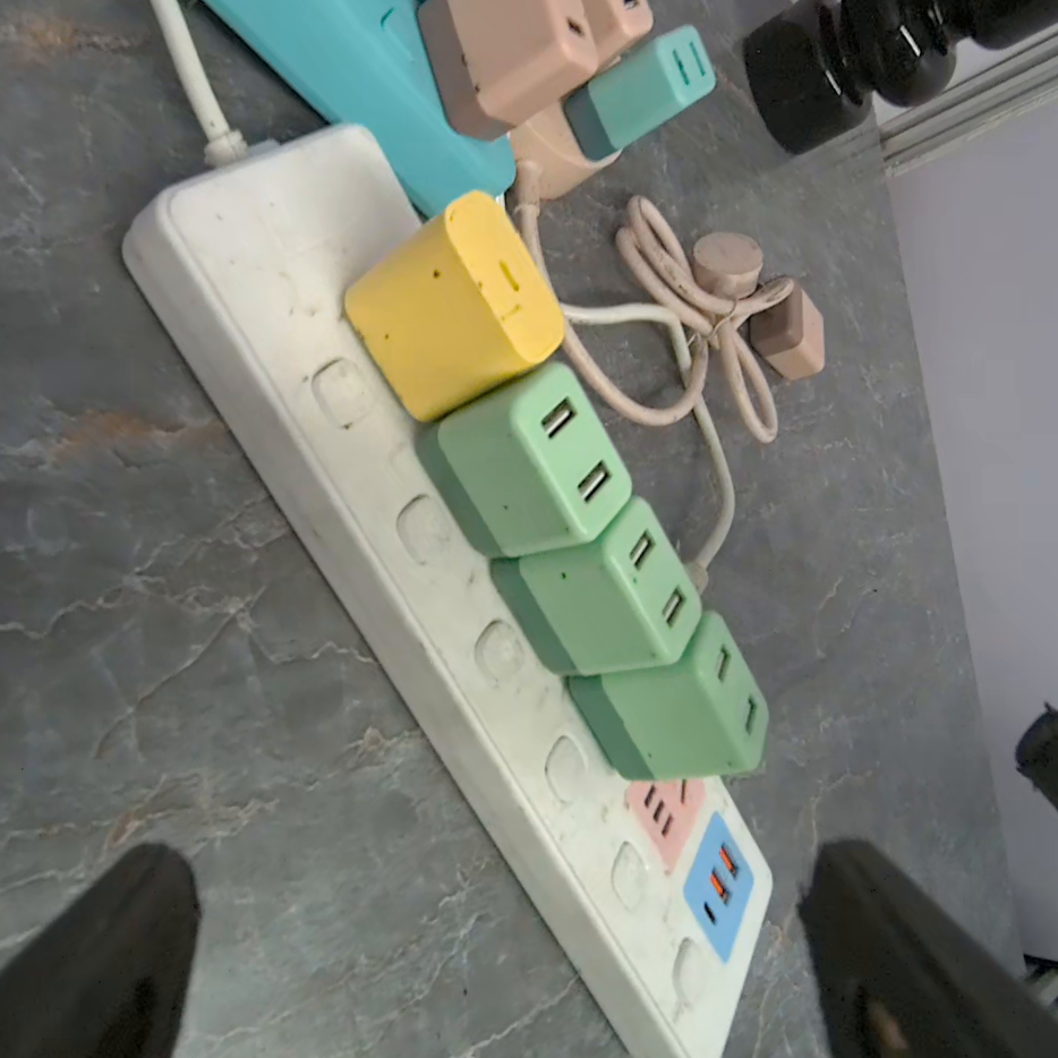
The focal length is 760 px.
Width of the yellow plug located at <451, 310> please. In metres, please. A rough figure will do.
0.05 metres.
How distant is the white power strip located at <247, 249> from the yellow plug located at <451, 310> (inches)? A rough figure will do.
2 inches.
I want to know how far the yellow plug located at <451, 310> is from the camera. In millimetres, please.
189 millimetres.
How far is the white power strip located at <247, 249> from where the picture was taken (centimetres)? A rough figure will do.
19 centimetres.
